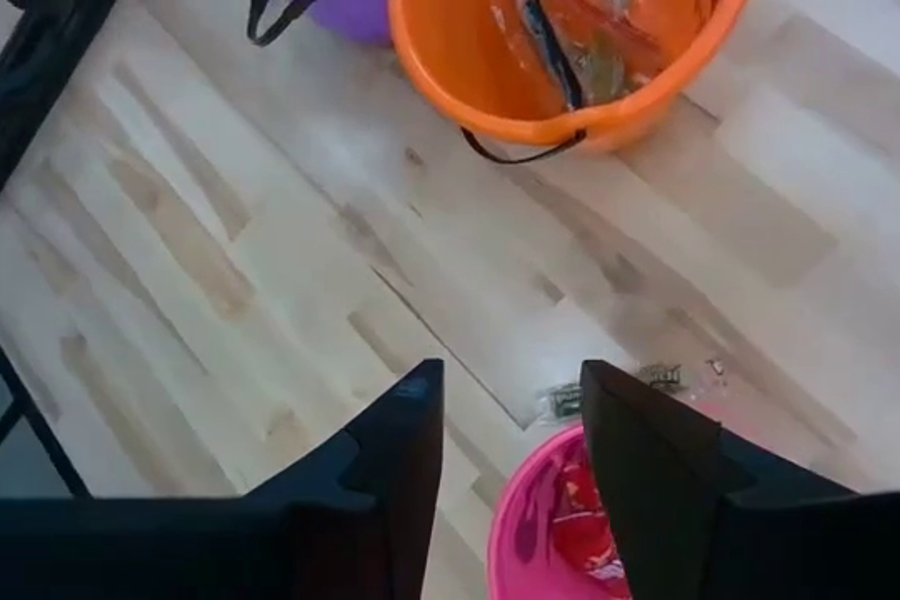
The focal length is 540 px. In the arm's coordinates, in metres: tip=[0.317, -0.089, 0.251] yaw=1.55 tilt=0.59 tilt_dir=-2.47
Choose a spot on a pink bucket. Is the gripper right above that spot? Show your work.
Pink bucket: pixel (530, 575)
Spot straight below the gripper: (649, 355)
Error right in the image ≈ -0.053 m
Error up in the image ≈ -0.112 m
Image right, in the arm's axes = (cos(yaw), sin(yaw)) = (cos(1.55), sin(1.55)) = (0.021, 1.000)
Image up, in the arm's axes = (-sin(yaw), cos(yaw)) = (-1.000, 0.021)
Move = error right × image right + error up × image up = -0.053 × (0.021, 1.000) + (-0.112) × (-1.000, 0.021) = (0.111, -0.055) m
New position = tip + move = (0.317, -0.089) + (0.111, -0.055) = (0.428, -0.144) m
Distance to move = √(0.111² + (-0.055)²) = 0.124 m
Lined up (within 0.02 m)? 0.124 ≥ 0.02, so no
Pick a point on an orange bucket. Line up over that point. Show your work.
Orange bucket: pixel (479, 74)
Spot straight below the gripper: (649, 355)
Error right in the image ≈ -0.084 m
Error up in the image ≈ 0.164 m
Image right, in the arm's axes = (cos(yaw), sin(yaw)) = (cos(1.55), sin(1.55)) = (0.021, 1.000)
Image up, in the arm's axes = (-sin(yaw), cos(yaw)) = (-1.000, 0.021)
Move = error right × image right + error up × image up = -0.084 × (0.021, 1.000) + 0.164 × (-1.000, 0.021) = (-0.166, -0.081) m
New position = tip + move = (0.317, -0.089) + (-0.166, -0.081) = (0.151, -0.170) m
Distance to move = √((-0.166)² + (-0.081)²) = 0.185 m
Lined up to begin with (within 0.02 m)? 0.185 ≥ 0.02, so no
